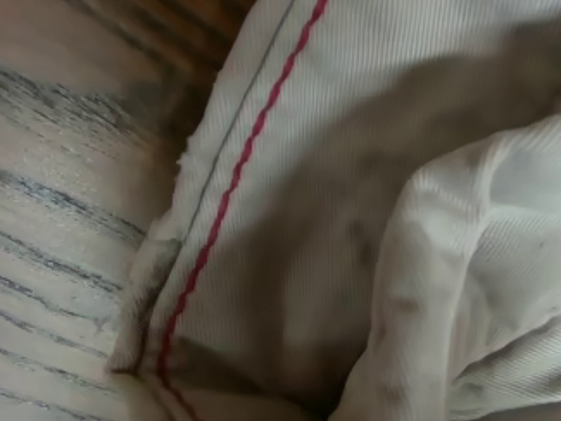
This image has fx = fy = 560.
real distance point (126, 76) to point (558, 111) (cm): 6
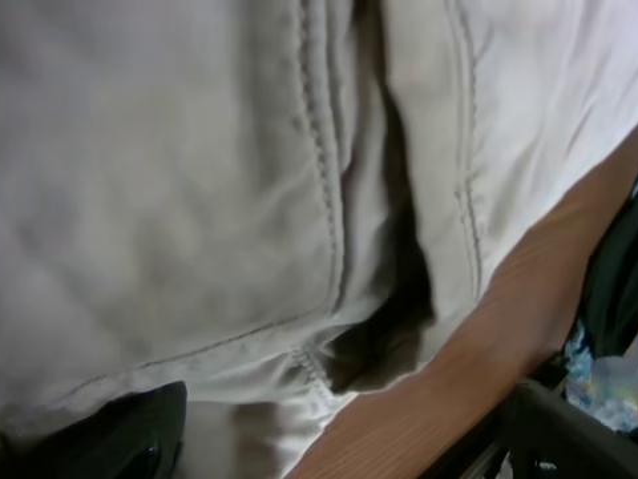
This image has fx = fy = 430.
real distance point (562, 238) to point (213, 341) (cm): 31
